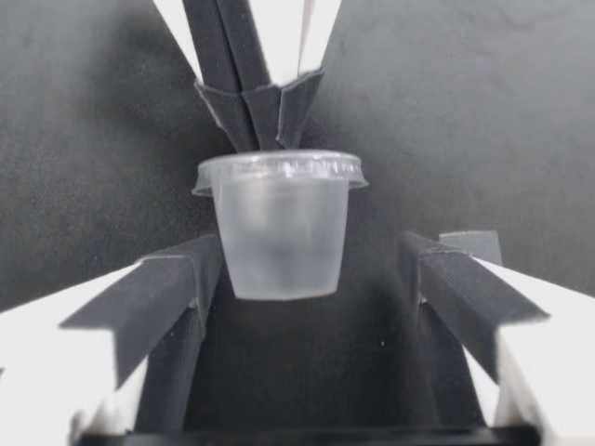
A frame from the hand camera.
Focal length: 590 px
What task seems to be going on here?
Picking up or placing a small plastic container.
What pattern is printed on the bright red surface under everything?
The surface is dark grey, not red, and looks plain.
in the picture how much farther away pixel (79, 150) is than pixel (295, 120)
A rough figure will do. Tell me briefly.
Around 34 millimetres deeper.
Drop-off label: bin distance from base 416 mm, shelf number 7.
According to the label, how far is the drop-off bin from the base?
416 mm
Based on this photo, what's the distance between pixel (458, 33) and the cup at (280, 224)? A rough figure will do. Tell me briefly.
113 millimetres or so.
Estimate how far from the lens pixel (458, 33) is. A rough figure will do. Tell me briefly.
202 millimetres.
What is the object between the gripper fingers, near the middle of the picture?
It is a small translucent plastic cup with a rim.
